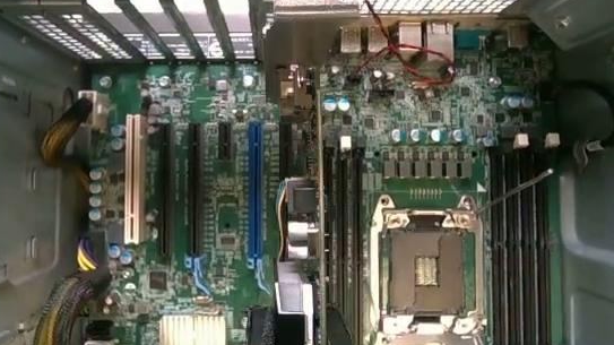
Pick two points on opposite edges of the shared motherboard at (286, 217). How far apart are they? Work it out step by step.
Physical size: about 31.7 cm
Edge pixels: (89, 220), (556, 213)
Apparent size = sqrt((556 - 89)^2 + (220 - 213)^2) = 467 px
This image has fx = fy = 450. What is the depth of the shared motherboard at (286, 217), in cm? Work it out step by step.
Distance = focal length * physical size / apparent size = 450 * 31.7 / 467 = 30.5 cm
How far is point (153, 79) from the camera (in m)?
0.313
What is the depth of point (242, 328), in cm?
30.2
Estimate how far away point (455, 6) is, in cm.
26.0
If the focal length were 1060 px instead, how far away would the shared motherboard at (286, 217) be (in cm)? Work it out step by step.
Distance = focal length * physical size / apparent size = 1060 * 31.7 / 467 = 72.0 cm
